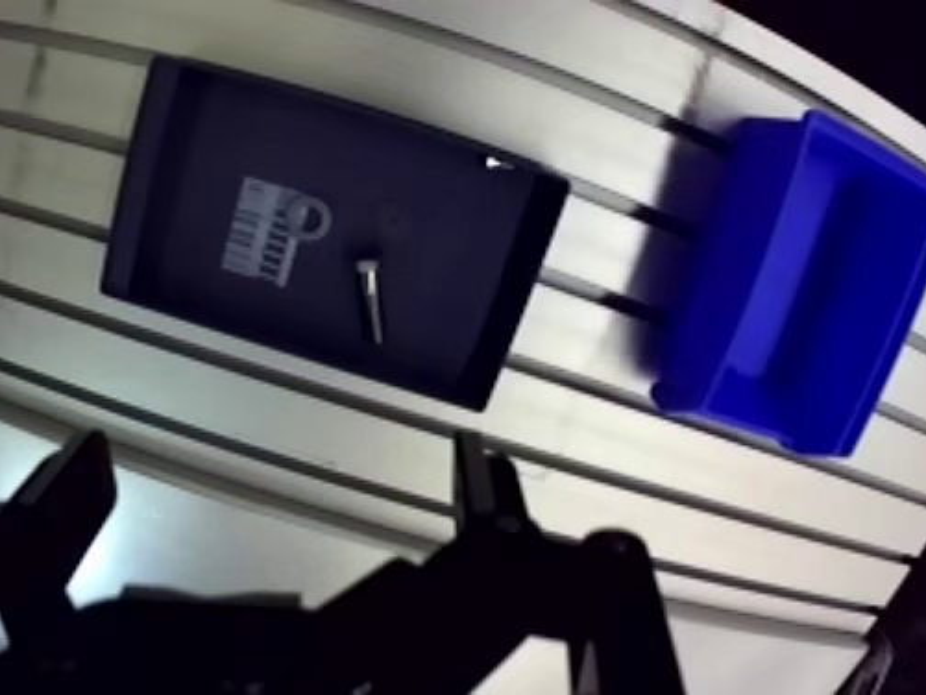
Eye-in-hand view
Question: distance from the dark tray at [254, 148] to the blue bin at [816, 259]?
A) 12 in
B) 25 in
Answer: A) 12 in

Question: Tell me the distance between the camera and the dark tray at [254, 148].
A) 13 in
B) 28 in
C) 6 in
Answer: A) 13 in

Question: How wide must the gripper open to fit around the dark tray at [254, 148]? Roughly is fine.
Answer: 5 in

Question: Depth reading at the blue bin at [816, 259]?
A) 26 in
B) 50 in
C) 14 in
Answer: C) 14 in

